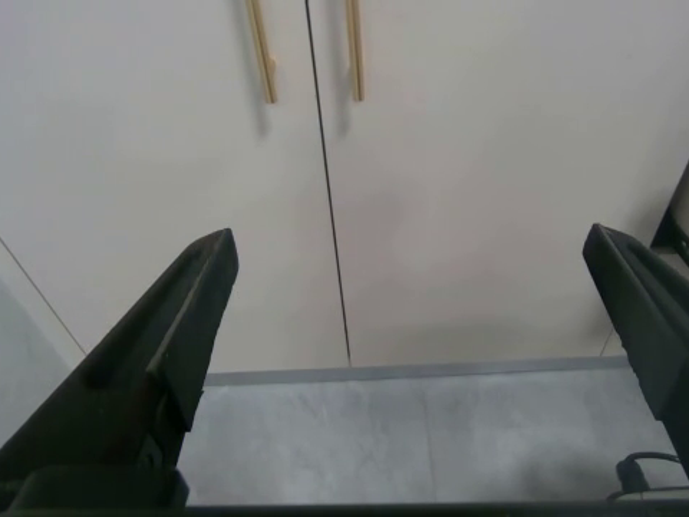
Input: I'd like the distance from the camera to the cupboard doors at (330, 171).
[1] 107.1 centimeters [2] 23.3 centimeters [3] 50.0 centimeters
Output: [3]
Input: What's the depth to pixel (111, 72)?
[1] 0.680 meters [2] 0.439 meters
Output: [2]
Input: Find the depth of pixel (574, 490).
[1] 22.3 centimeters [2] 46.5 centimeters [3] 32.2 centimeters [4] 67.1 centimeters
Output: [4]
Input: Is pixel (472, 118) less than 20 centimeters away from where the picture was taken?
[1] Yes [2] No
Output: [2]
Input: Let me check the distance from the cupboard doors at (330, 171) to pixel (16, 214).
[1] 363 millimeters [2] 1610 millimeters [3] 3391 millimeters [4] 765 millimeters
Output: [1]
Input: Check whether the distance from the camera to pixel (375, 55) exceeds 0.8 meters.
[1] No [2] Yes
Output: [1]
